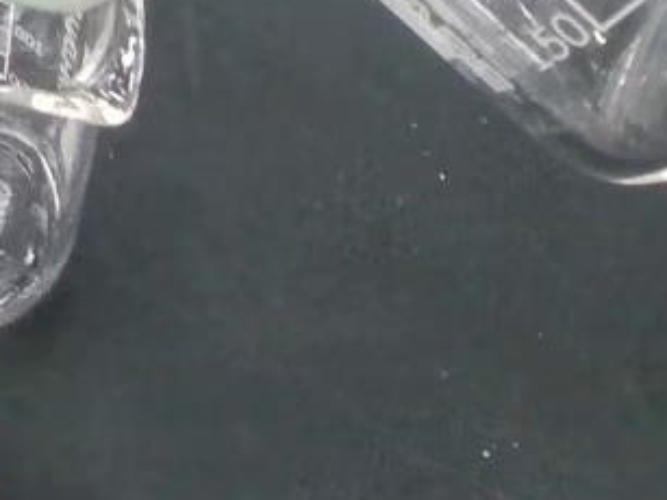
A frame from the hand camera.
estimated depth of the counter @ x=253, y=446: 29 centimeters.
distance from camera to the surface at x=602, y=198: 35 centimeters.
the surface at x=205, y=140 depth value: 32 centimeters.
